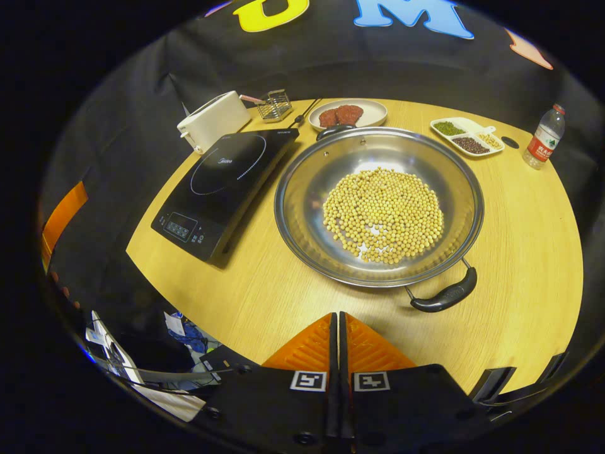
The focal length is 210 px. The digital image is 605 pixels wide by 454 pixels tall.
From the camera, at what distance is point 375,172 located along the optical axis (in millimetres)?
315

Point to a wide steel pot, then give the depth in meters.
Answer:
[379, 205], 0.286 meters

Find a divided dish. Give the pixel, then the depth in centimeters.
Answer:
(466, 136), 30.2 centimeters

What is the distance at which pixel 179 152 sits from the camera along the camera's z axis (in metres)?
0.995

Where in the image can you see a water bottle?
(542, 145)

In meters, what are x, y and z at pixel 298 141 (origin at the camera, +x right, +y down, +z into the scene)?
(-0.018, -0.240, 0.463)

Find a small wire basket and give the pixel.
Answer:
(275, 103)

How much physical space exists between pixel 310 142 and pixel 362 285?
408 mm

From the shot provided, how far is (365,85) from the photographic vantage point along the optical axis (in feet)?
1.615

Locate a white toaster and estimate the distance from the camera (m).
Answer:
[212, 120], 0.488 m

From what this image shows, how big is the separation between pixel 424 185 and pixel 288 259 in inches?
10.00

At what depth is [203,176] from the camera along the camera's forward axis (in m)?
0.412

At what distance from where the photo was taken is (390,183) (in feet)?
0.980

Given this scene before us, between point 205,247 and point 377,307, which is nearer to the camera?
point 377,307

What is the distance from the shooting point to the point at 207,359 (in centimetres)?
63.9

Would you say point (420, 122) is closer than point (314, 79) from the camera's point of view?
Yes

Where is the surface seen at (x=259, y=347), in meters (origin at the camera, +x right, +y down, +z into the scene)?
(-0.073, 0.198, 0.244)

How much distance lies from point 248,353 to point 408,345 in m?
0.229

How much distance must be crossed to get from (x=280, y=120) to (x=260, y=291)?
56.2 centimetres

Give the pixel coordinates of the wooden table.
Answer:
[520, 252]

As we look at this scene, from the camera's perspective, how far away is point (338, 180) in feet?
1.078

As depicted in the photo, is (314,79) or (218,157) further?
(314,79)

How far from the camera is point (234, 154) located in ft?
1.380
